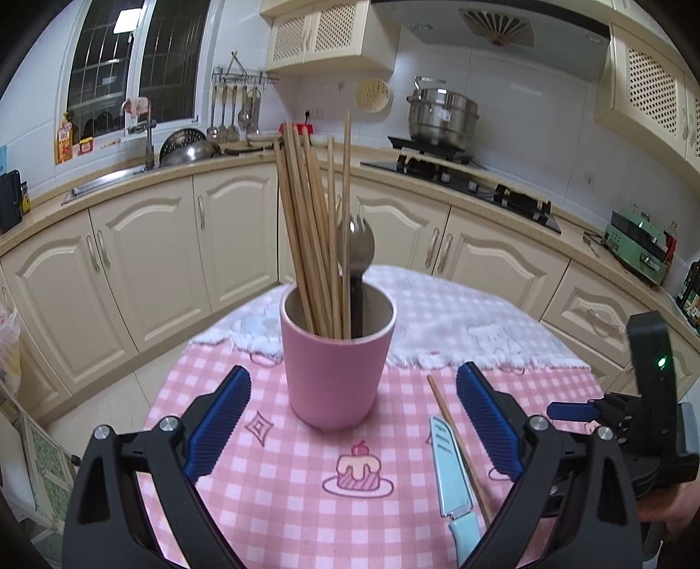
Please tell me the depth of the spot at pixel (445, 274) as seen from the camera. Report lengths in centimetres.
86.7 cm

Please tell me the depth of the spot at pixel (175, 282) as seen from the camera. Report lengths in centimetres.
95.3 cm

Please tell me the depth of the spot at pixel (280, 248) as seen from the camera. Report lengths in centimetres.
137.1 cm

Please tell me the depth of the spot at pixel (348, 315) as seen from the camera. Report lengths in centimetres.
20.3 cm

